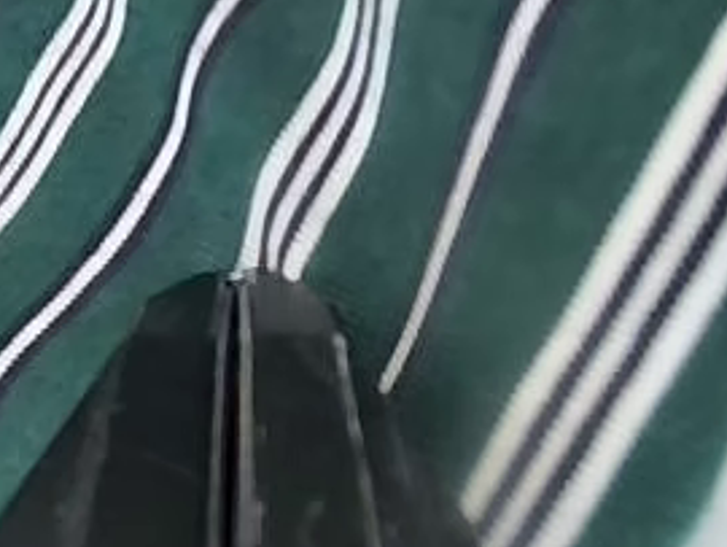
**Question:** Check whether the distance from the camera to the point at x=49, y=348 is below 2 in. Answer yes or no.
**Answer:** No

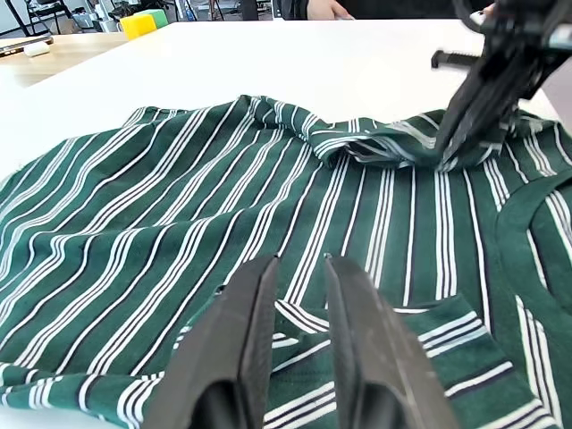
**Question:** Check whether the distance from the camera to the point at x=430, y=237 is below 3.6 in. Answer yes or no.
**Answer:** No

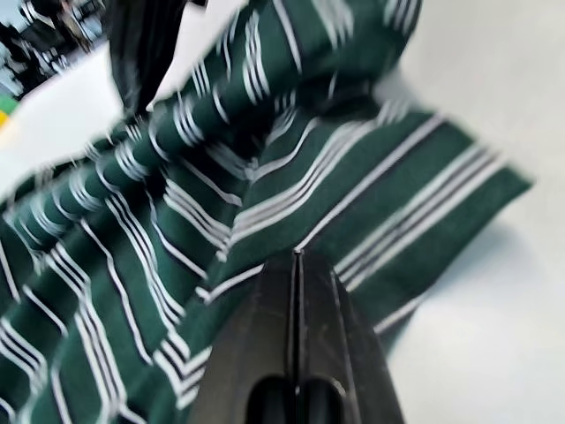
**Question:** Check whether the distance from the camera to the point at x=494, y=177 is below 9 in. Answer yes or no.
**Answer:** Yes

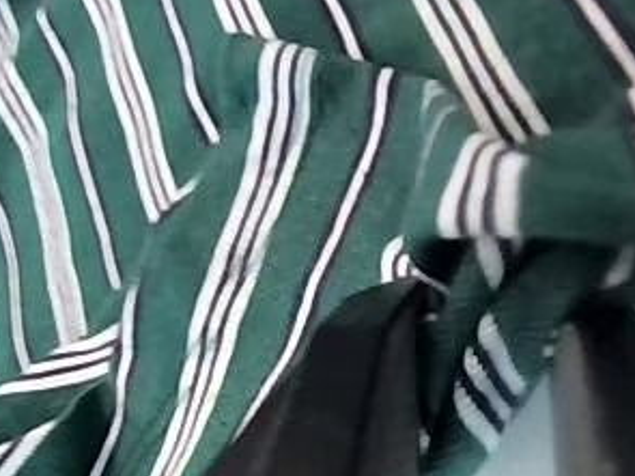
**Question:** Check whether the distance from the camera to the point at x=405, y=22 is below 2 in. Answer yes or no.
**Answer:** No

